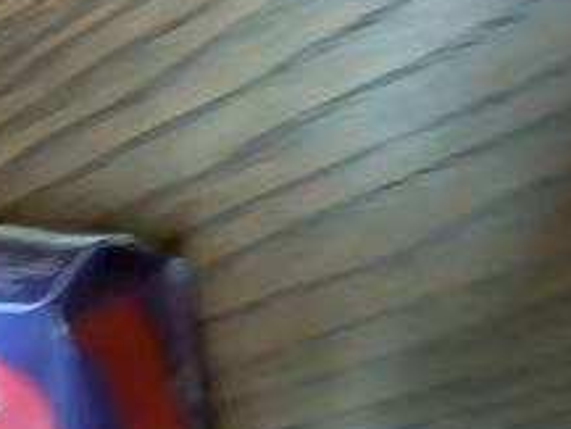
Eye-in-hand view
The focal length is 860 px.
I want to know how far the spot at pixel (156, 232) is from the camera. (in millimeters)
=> About 177 mm.
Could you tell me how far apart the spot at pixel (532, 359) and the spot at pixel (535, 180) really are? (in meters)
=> About 0.032 m.
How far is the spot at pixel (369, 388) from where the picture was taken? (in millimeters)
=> About 171 mm.
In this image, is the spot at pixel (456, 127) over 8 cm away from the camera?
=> Yep.
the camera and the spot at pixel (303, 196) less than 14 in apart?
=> Yep.
